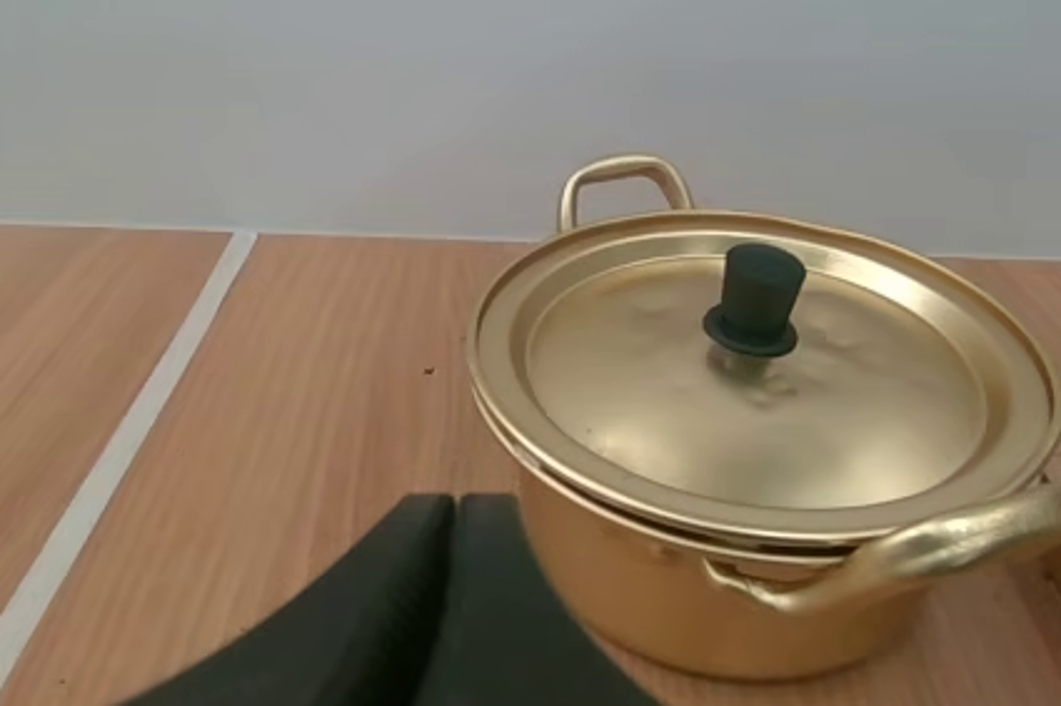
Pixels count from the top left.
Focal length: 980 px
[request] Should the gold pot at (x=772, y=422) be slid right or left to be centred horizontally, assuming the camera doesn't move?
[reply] Left.
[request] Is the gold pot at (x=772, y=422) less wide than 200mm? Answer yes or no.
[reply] Yes.
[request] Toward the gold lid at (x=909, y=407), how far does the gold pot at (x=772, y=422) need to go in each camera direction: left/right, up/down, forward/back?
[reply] 40mm right, then 3mm up, then 10mm forward.
